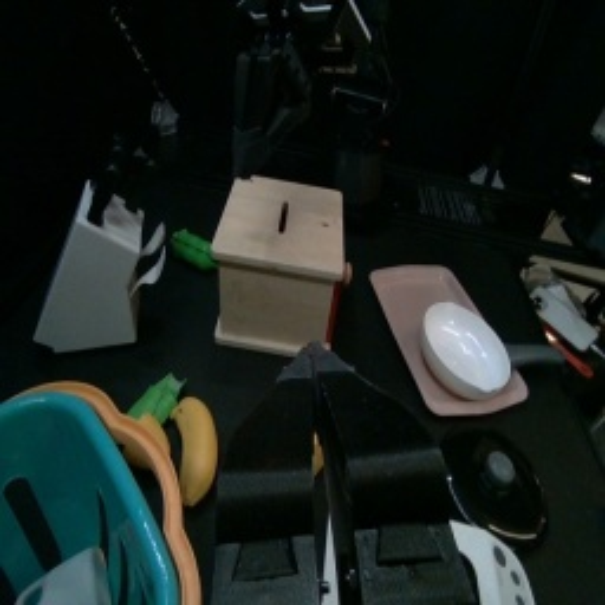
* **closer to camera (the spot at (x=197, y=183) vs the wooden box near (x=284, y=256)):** wooden box near (x=284, y=256)
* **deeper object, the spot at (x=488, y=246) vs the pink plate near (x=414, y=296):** spot at (x=488, y=246)
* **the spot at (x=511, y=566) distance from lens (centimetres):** 30.6
